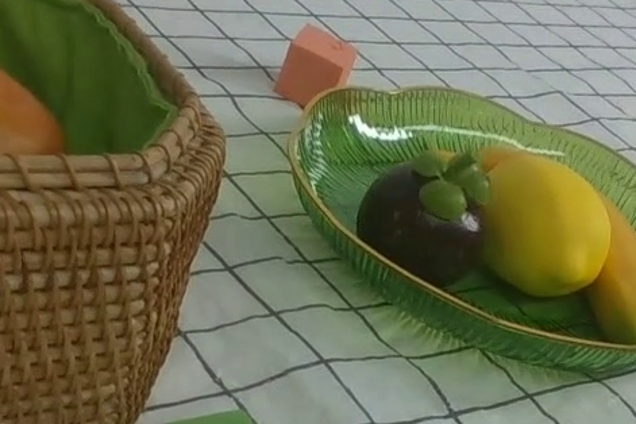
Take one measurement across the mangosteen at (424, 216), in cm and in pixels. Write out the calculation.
True span ≈ 6.1 cm
Endpoints: (359, 211), (481, 222)
Span in the image = √((481 − 359)² + (222 − 211)²) = 122 px
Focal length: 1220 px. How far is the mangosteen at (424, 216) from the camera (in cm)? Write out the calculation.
Distance = focal length × true span / span in the image = 1220 × 6.1 / 122 = 61.0 cm
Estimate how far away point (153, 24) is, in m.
0.797
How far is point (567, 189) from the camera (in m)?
0.616
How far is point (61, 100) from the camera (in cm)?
47.0
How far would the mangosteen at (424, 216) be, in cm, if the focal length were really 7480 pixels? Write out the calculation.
Distance = focal length × true span / span in the image = 7480 × 6.1 / 122 = 374.0 cm
